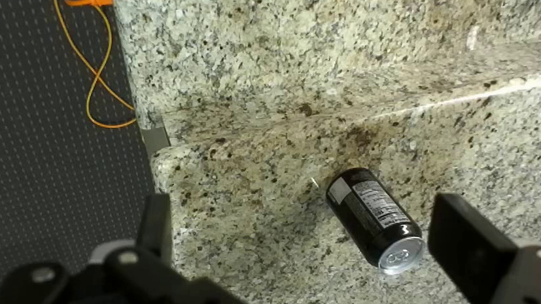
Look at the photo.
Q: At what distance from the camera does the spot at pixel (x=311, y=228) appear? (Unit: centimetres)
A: 63.1 centimetres.
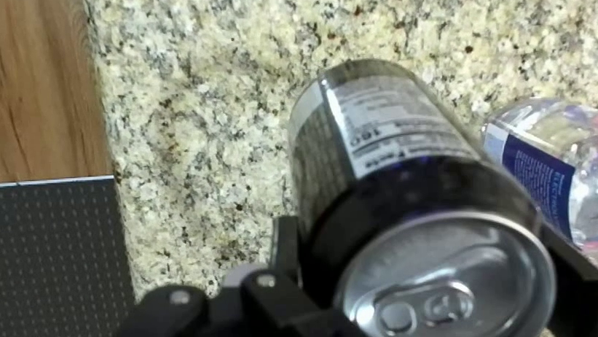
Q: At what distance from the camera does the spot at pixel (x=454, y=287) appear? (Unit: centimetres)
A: 12.7 centimetres.
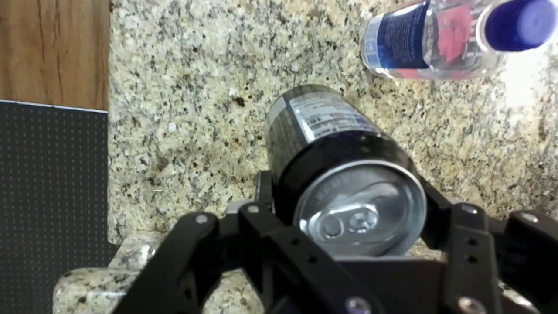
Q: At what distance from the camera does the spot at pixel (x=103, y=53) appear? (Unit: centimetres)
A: 104.5 centimetres.
